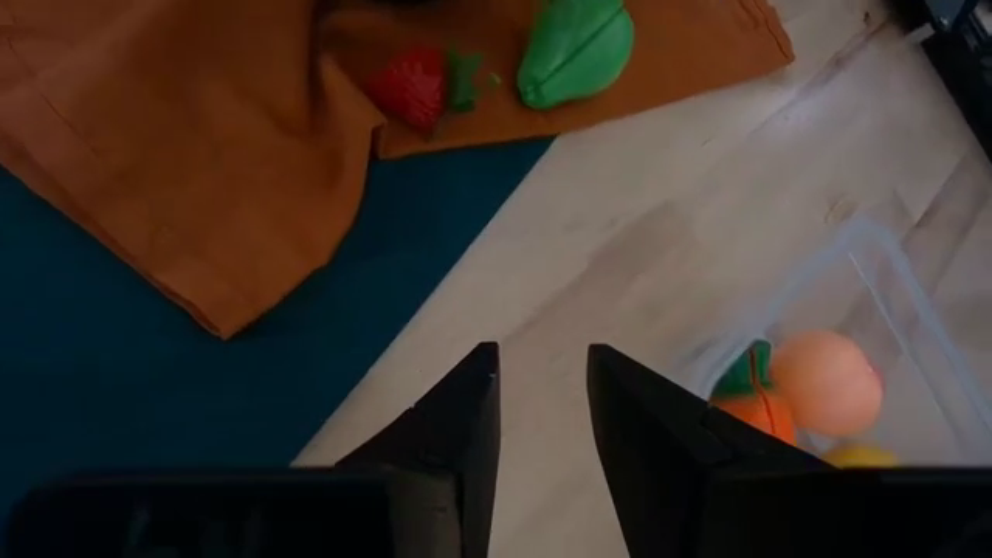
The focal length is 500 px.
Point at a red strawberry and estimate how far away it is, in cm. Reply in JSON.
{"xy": [408, 87], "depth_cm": 20.3}
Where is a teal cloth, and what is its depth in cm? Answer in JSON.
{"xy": [132, 392], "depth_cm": 16.3}
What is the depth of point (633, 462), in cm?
7.9
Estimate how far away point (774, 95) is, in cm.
34.5
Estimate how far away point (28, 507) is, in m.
0.035
